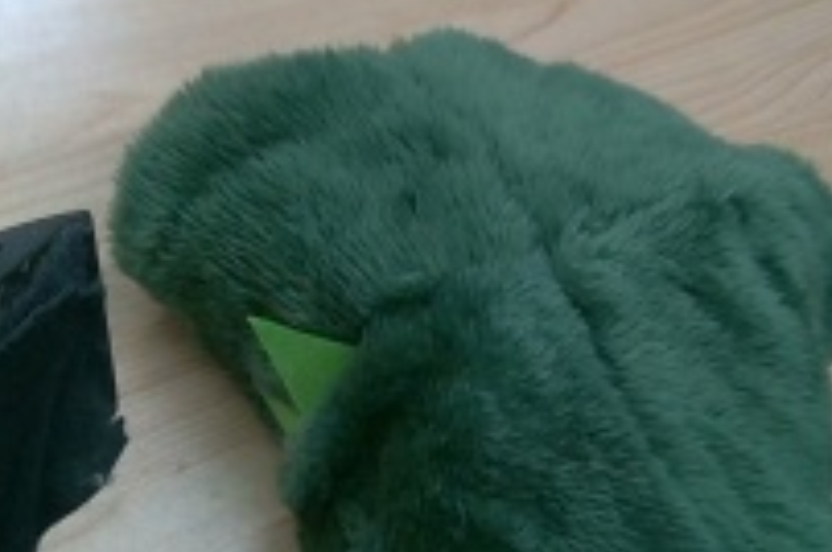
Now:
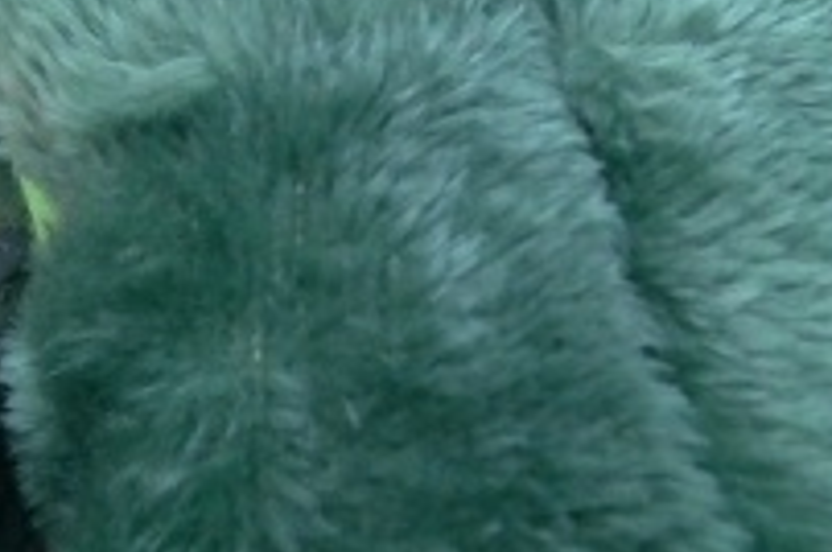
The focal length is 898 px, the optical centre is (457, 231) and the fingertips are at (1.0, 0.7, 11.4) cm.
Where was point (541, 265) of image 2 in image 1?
[566, 348]
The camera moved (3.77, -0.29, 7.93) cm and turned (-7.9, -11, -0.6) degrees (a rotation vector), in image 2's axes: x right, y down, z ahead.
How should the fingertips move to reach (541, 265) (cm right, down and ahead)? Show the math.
In image 1: (566, 348)
Lens distortion: small
Corrected for the turn = (566, 348) rotated by (7.9, 11, 0.6) degrees = (745, 228)
Parallax in x = 745 − 541 = 204 px
Pixels from centre = 745 − 457 = 288 px
Depth = (focal length × move right − pixels from centre × move ahead) / parallax = (898 × 3.77 − 288 × 7.93) / 204 = (3385.46 − 2283.84) / 204 = 1101.62 / 204 = 5.4 cm
Right of the camera = (x − centre x) × depth / focal length = (541 − 457) × 5.4 / 898 = 0.5 cm
Down from the camera = (y − centre y) × depth / focal length = (265 − 231) × 5.4 / 898 = 0.2 cm
From the fingertips = (right, down, depth) − fingertips = (0.5, 0.2, 5.4) − (1.0, 0.7, 11.4) = (-0.5, -0.5, -6.0) cm
Would the fingertips close on that exact spot? no
